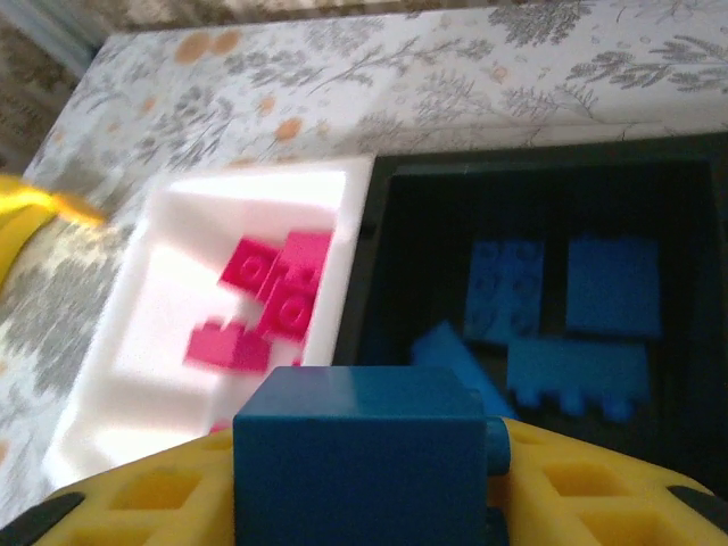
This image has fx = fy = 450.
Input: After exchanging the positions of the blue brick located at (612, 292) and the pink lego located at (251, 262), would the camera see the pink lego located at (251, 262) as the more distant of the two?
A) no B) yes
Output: A
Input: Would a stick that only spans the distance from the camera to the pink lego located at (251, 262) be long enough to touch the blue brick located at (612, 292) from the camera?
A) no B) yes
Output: B
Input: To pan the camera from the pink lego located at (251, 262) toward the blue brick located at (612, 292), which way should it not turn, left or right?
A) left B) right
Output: A
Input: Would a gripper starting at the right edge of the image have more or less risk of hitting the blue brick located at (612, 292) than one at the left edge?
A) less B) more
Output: B
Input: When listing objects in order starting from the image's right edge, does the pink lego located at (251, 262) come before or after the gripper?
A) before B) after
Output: B
